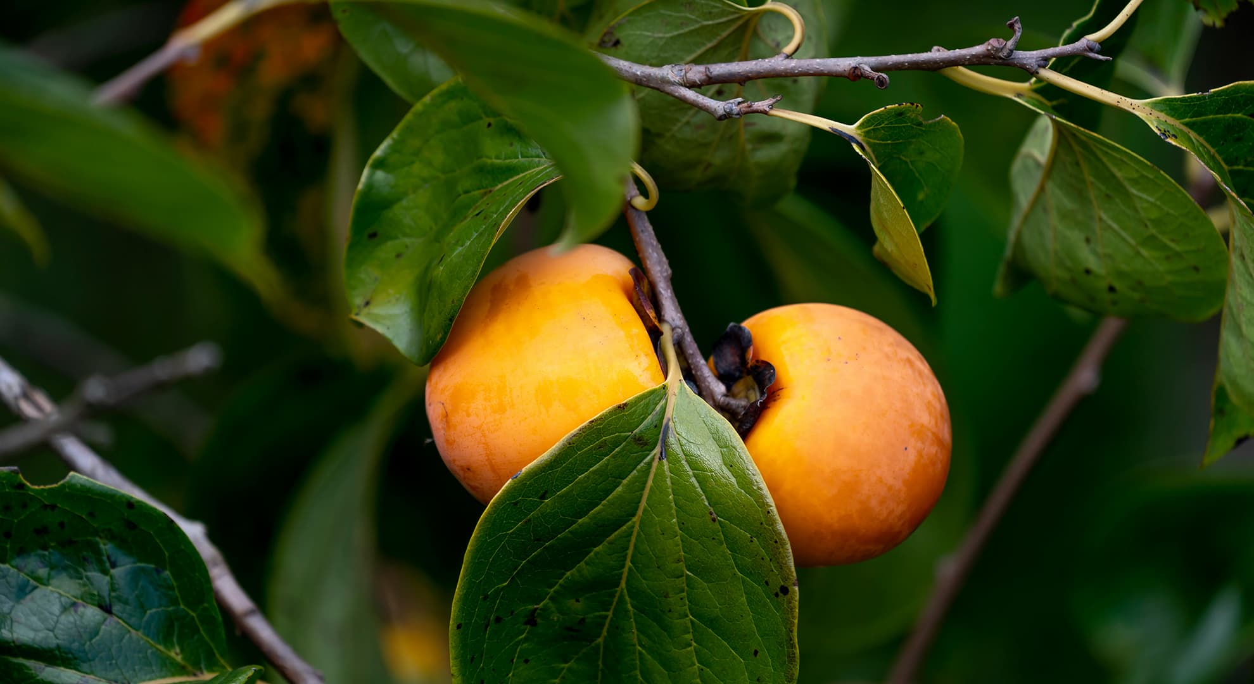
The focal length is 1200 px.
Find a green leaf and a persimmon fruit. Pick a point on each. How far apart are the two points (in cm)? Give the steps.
Green leaf: at (632, 560), depth ≈ 20.7 cm
Persimmon fruit: at (847, 432), depth ≈ 20.4 cm
Gap across the image ≈ 4.3 cm
Depth gap = 20.7 - 20.4 = 0.3 cm
Distance = √(gap across the image² + depth gap²) = √(4.3² + 0.3²) = 4.3 cm
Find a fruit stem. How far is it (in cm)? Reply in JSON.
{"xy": [671, 305], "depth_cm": 21.7}
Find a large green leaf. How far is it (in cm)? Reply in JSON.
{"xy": [436, 216], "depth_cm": 21.3}
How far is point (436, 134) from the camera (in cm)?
21.1
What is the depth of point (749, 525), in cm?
20.2
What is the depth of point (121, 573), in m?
0.232
